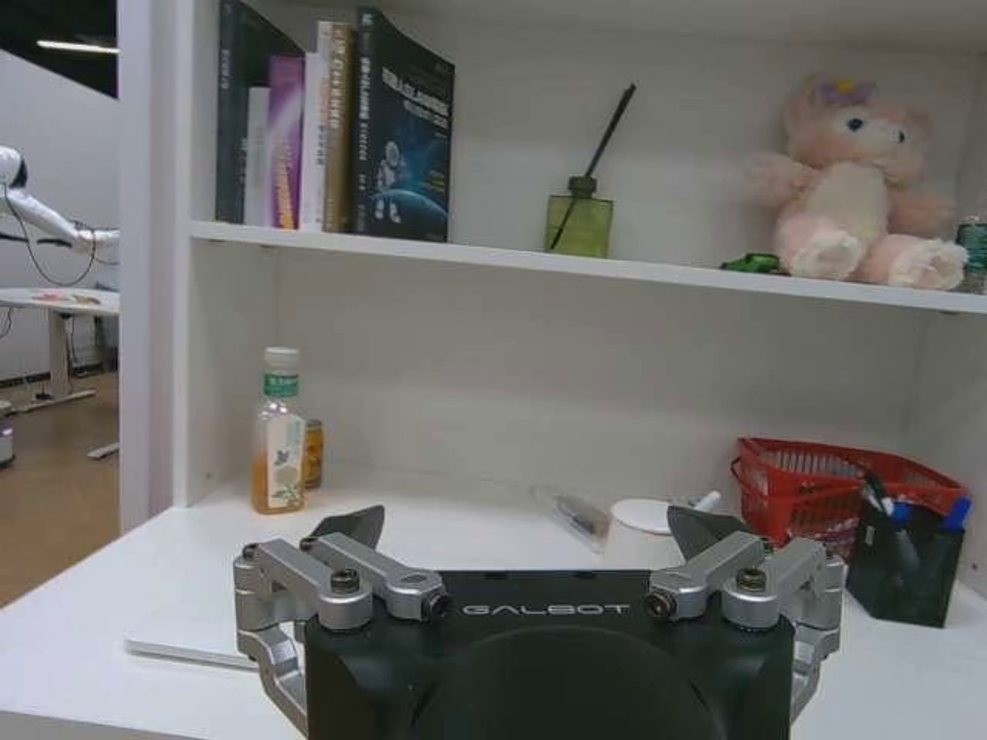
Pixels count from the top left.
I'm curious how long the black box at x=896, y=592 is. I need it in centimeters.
The maximum extent of the black box at x=896, y=592 is roughly 12.5cm.
